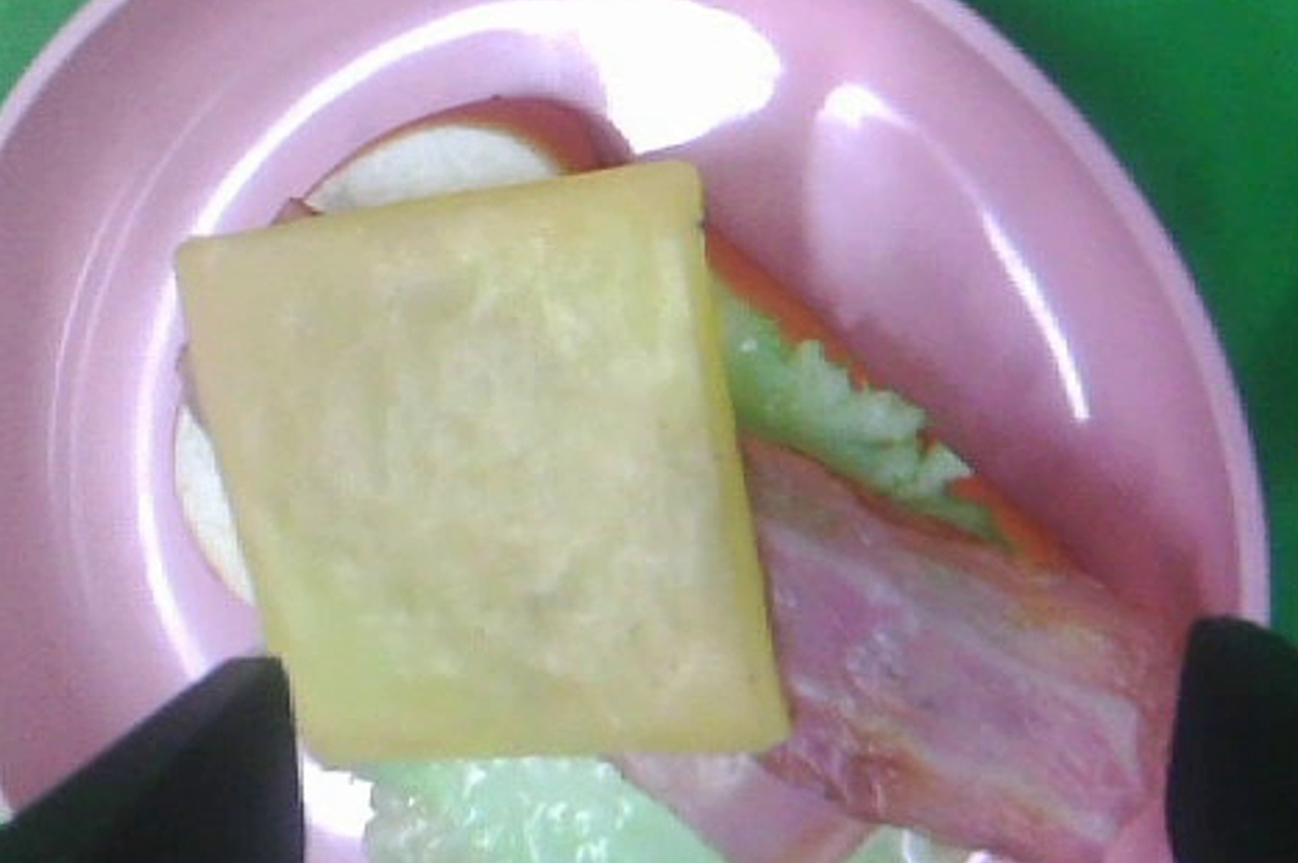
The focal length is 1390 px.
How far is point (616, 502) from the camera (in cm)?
19.1
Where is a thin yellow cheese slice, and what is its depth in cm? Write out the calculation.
Location: (469, 402)
Endpoints: (432, 197), (524, 752)
Apparent size = √((524 - 432)² + (752 - 197)²) = 563 px
True size ≈ 8.3 cm
Depth = focal length × true size / apparent size = 1390 × 8.3 / 563 = 20.5 cm
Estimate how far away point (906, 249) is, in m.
0.208
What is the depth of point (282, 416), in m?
0.203
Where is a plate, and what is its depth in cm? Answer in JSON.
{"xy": [884, 148], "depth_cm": 20.4}
